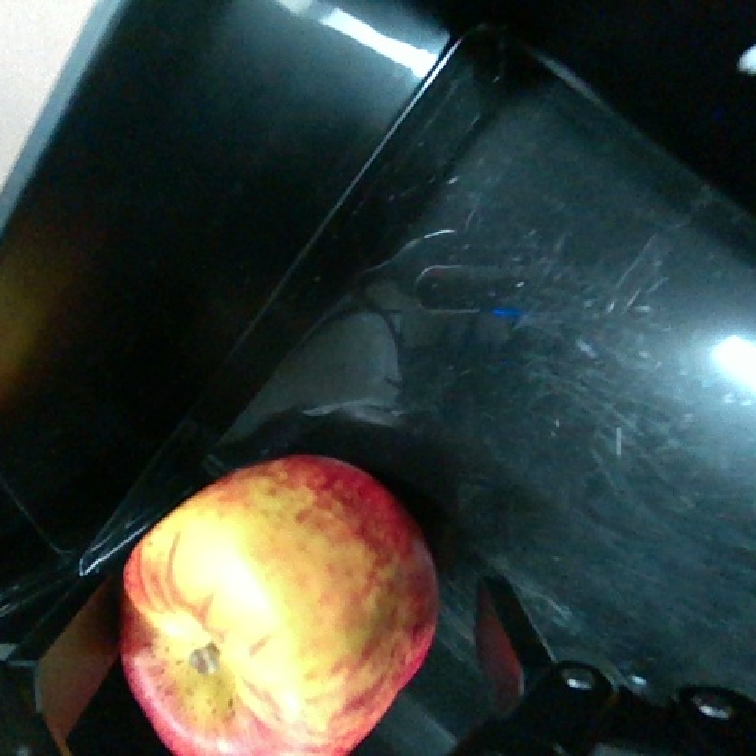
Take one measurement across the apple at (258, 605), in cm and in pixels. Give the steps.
Physical size ≈ 7.2 cm
Edges: (122, 605), (437, 605)
Size in the image = 437 - 122 = 315 px
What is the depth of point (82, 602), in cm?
13.6
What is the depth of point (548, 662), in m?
0.115
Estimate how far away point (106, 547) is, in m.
0.212
